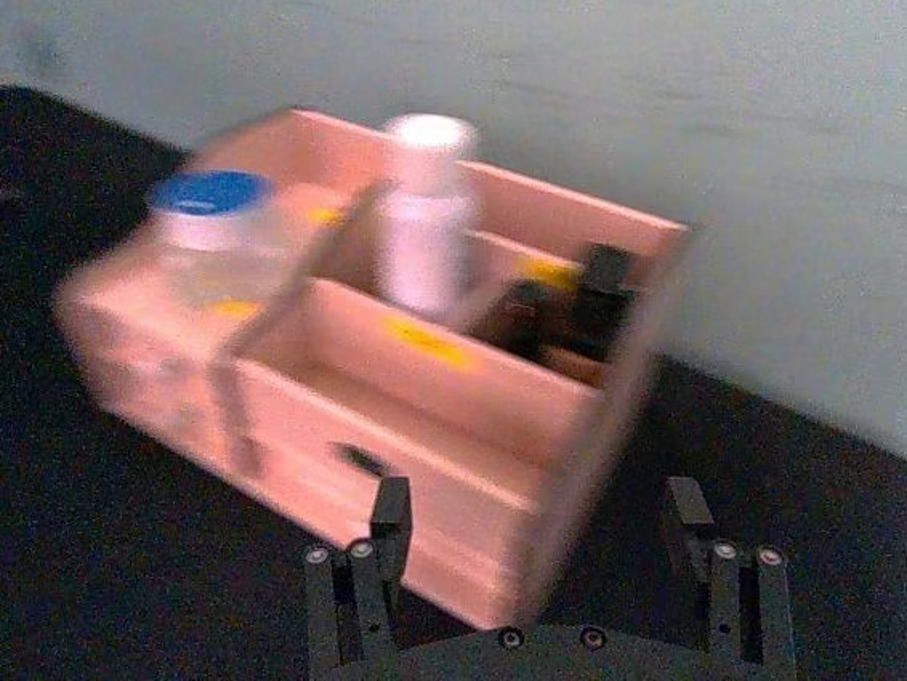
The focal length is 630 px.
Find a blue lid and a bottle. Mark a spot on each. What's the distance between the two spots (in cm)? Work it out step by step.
Blue lid: at (204, 193), depth ~ 31.5 cm
Bottle: at (428, 212), depth ~ 28.9 cm
Offset across the image ~ 11.7 cm
Depth offset = 31.5 - 28.9 = 2.6 cm
Distance = sqrt(offset across the image**2 + depth offset**2) = sqrt(11.7**2 + 2.6**2) = 12.0 cm
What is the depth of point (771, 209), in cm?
38.5
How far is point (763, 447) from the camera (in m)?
0.391
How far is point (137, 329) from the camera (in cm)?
32.8
